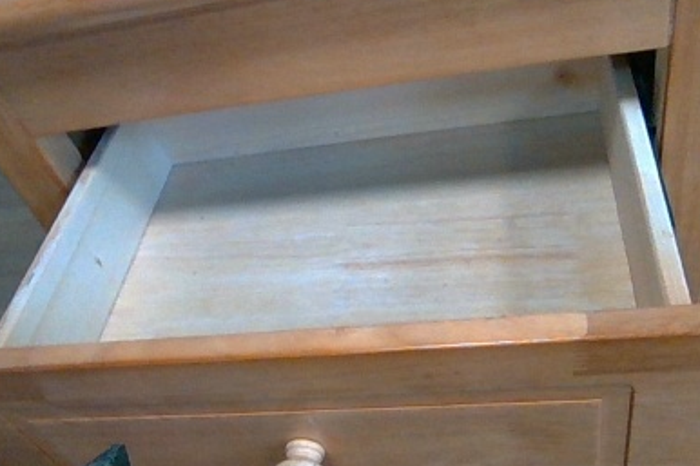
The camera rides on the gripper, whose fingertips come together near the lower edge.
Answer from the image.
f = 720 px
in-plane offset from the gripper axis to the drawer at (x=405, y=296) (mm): right 20 and down 146
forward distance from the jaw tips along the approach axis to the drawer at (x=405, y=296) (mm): 302
